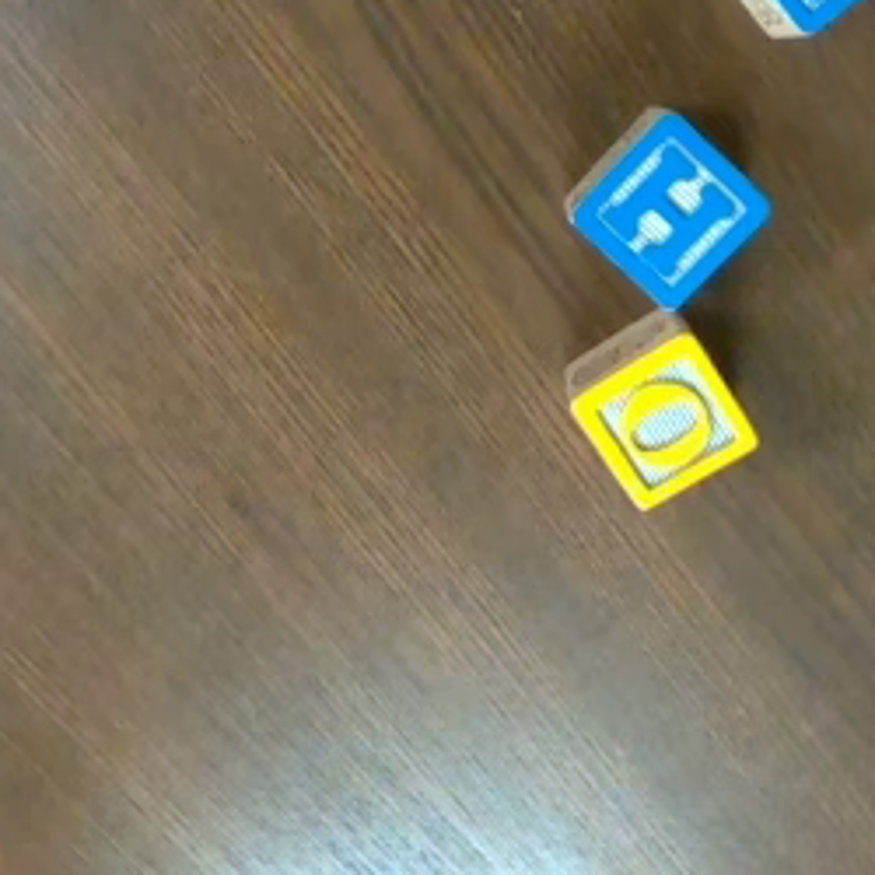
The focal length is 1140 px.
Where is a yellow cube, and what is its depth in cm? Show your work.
Position in the image: (652, 404)
Edge pixels: (595, 448), (716, 372)
Apparent size = √((716 - 595)² + (448 - 372)²) = 143 px
Real size ≈ 3.1 cm
Distance = focal length · real size / apparent size = 1140 · 3.1 / 143 = 24.7 cm
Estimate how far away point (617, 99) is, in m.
0.26
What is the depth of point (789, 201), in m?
0.26
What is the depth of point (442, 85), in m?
0.26
